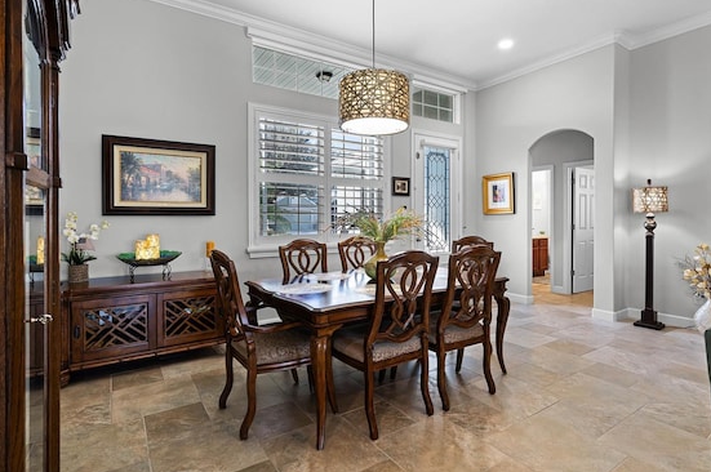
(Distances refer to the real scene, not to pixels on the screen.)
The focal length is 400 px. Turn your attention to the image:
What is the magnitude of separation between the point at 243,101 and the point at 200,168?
838 mm

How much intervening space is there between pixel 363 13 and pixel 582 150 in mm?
4150

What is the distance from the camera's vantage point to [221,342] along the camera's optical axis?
350cm

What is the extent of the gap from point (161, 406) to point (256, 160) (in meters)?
2.45

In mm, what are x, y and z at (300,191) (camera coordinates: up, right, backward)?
(498, -615, -4496)

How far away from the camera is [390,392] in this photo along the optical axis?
110 inches

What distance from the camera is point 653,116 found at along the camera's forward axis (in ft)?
14.6

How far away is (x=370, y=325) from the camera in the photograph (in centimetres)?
231

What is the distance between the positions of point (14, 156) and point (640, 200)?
5.15 meters

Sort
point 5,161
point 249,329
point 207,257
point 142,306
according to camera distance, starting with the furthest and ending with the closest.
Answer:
1. point 207,257
2. point 142,306
3. point 249,329
4. point 5,161

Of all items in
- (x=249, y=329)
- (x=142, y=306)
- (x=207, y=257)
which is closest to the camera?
(x=249, y=329)

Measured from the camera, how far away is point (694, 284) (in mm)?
4044

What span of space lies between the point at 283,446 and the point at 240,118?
313cm

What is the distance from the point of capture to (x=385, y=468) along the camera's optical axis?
1.95m

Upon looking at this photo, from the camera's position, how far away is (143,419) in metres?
2.48

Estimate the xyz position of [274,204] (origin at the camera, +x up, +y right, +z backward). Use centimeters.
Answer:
(34, -87, -435)

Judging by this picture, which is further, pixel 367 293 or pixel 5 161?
pixel 367 293

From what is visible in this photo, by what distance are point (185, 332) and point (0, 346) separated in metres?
2.78

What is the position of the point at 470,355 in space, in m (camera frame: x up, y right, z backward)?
(-1.05, 1.01, -3.54)

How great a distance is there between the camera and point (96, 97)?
11.3ft

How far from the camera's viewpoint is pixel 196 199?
387cm

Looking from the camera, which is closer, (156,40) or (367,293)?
(367,293)
